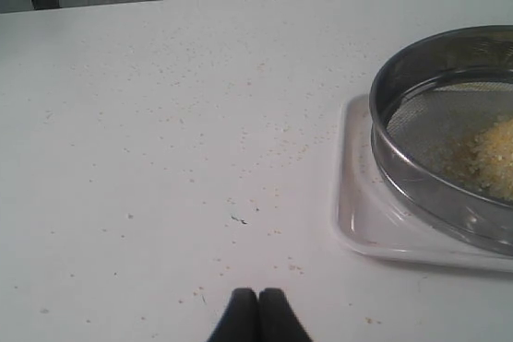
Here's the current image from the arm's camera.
Before grasping, the arm should get the sieve located at 447,87 into the image centre. Should the camera yaw right or left?
Answer:
right
A crop window starts centred on the image; to move it farther from the tray located at 375,226, should it slide right or left?
Answer:
left
Is the horizontal gap from the tray located at 375,226 to the right edge bigger than half the image width?
Answer:
no
